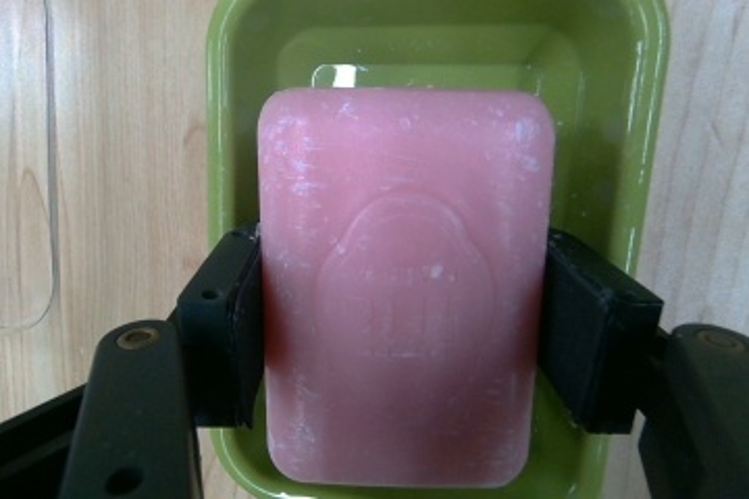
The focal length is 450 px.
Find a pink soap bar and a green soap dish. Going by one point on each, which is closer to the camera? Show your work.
Pink soap bar: at (406, 171), depth ≈ 7.3 cm
Green soap dish: at (577, 53), depth ≈ 9.6 cm
Compare the depths: 7.3 < 9.6
Answer: pink soap bar
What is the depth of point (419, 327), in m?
0.08
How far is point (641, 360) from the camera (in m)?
0.07
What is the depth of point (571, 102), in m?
0.10
